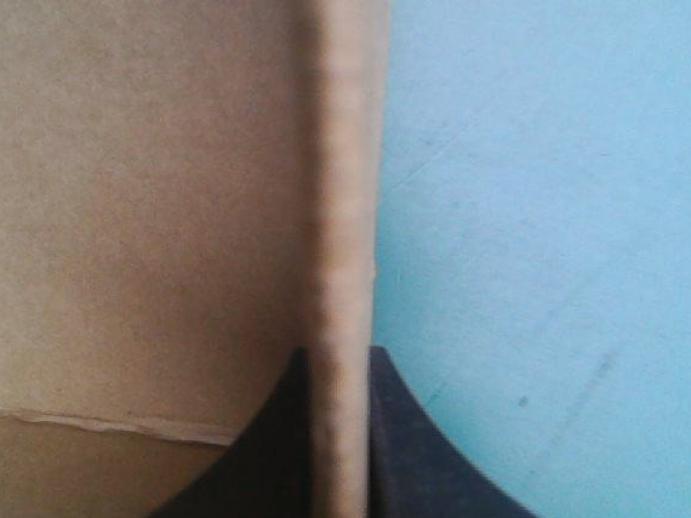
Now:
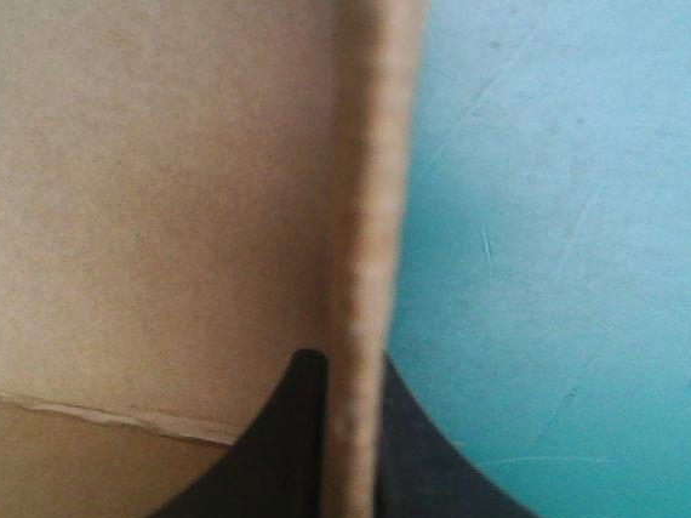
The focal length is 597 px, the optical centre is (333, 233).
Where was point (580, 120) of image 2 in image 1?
[476, 203]
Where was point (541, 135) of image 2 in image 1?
[449, 208]
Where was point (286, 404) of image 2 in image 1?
on the gripper
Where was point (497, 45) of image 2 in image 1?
[430, 143]
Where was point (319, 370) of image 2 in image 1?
on the gripper
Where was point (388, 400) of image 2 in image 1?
on the gripper
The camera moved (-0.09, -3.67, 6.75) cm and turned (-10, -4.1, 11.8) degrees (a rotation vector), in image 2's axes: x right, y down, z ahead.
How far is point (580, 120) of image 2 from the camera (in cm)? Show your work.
Match in image 1: (476, 203)
Lens distortion: small
Without the rotation = (476, 203) rotated by (10, 4.1, -11.8) degrees = (506, 61)
Disparity in x = 506 - 580 = -74 px
Pixels from centre = 506 - 333 = 173 px
Depth = (focal length * move right - pixels from centre * move ahead) / disparity = (597 * (-0.09) - 173 * 6.75) / (-74) = (-53.73 - 1167.75) / (-74) = -1221.48 / (-74) = 16.5 cm
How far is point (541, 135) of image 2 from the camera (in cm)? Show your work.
Match in image 1: (449, 208)
Lens distortion: small
Without the rotation = (449, 208) rotated by (10, 4.1, -11.8) degrees = (479, 72)
Disparity in y = 72 - 135 = -63 px
Pixels from centre = 72 - 233 = -161 px
Depth = (focal length * move down - pixels from centre * move ahead) / disparity = (597 * (-3.67) - (-161) * 6.75) / (-63) = (-2190.99 - (-1086.75)) / (-63) = -1104.24 / (-63) = 17.5 cm
